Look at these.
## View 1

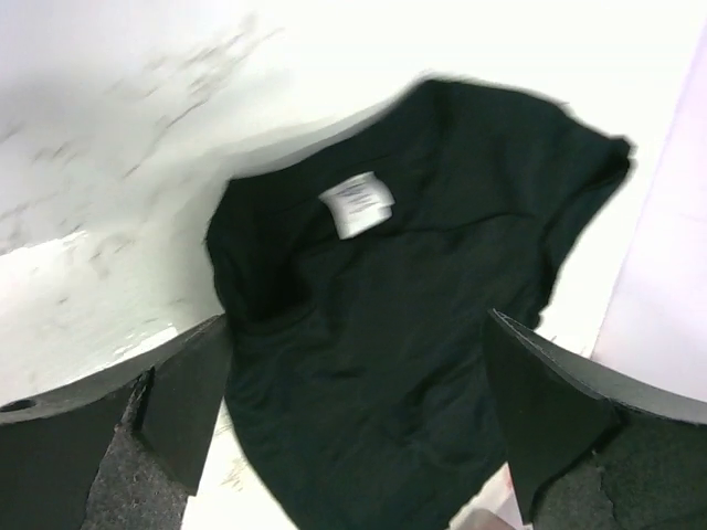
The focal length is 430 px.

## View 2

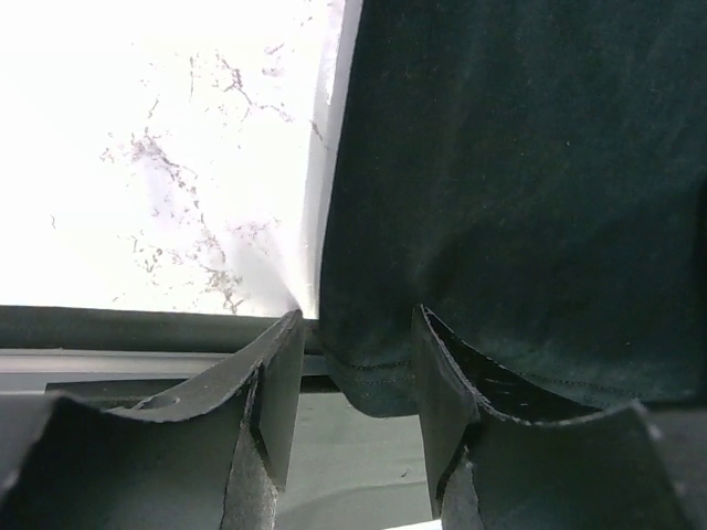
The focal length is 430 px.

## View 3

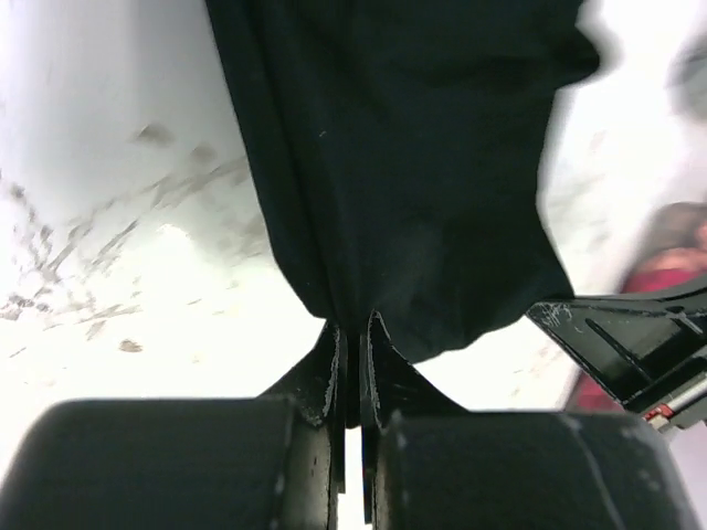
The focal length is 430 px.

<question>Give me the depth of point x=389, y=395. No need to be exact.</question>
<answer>About 3 inches.</answer>
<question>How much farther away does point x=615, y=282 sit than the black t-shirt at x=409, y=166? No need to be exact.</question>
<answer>About 11 inches.</answer>
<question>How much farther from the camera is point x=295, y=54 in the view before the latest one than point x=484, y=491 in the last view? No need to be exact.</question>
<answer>3 inches.</answer>
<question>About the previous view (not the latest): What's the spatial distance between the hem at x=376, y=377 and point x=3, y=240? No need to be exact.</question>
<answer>About 5 inches.</answer>
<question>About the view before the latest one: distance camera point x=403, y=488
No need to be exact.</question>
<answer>About 9 inches.</answer>
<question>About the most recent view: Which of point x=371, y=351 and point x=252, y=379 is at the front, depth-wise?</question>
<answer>Point x=371, y=351.</answer>
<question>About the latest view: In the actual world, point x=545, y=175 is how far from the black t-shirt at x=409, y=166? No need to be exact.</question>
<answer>About 6 inches.</answer>
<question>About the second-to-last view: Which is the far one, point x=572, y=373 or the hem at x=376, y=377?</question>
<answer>Point x=572, y=373.</answer>
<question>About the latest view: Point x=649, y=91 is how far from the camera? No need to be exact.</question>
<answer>About 16 inches.</answer>
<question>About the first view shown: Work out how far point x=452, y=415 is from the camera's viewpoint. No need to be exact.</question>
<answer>About 19 inches.</answer>
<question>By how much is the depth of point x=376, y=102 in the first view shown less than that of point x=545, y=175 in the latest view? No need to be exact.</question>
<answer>4 inches.</answer>
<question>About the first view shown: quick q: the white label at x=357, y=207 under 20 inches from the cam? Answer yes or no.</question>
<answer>Yes.</answer>
